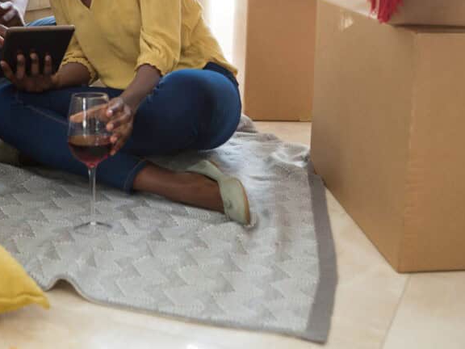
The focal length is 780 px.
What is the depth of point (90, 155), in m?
1.201
